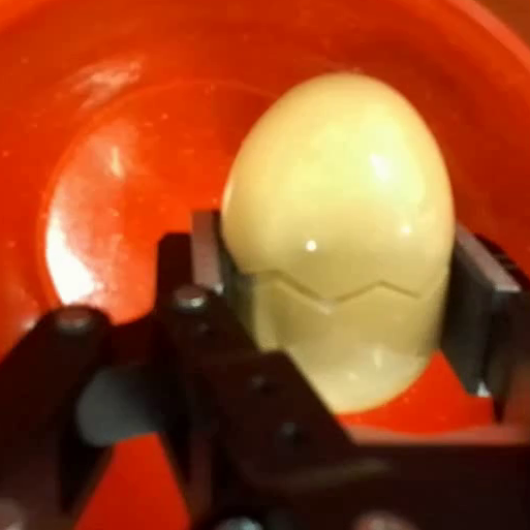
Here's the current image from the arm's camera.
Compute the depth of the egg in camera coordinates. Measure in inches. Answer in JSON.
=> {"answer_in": 5.5}
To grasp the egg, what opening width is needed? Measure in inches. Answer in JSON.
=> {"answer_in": 1.6}
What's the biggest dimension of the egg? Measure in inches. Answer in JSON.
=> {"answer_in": 2.5}
